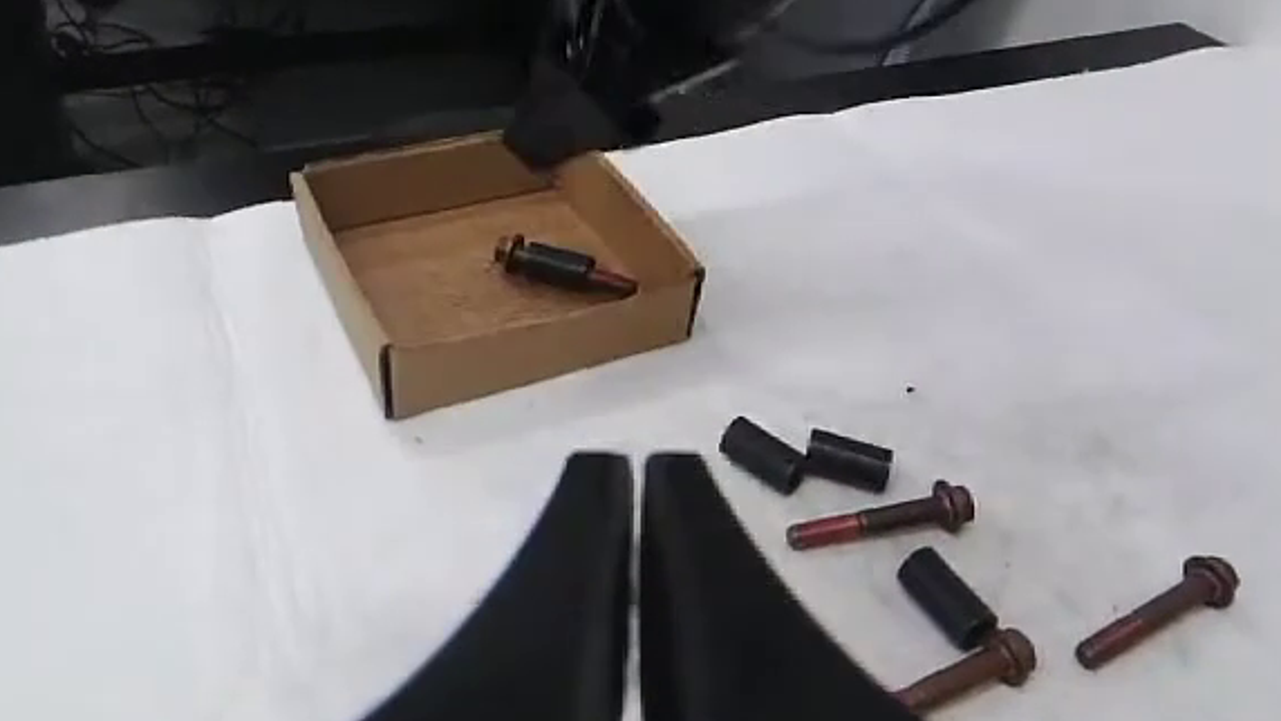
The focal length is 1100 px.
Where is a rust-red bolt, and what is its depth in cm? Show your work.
Location: (948, 507)
Opposite edges: (794, 524), (972, 503)
Apparent size = √((972 - 794)² + (524 - 503)²) = 179 px
Physical size ≈ 7.0 cm
Distance from the camera = focal length × physical size / apparent size = 1100 × 7.0 / 179 = 43.0 cm
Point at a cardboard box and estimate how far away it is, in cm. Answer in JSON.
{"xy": [406, 225], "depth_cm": 59.1}
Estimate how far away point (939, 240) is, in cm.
61.3
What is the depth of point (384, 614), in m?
0.39
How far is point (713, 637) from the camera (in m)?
0.08
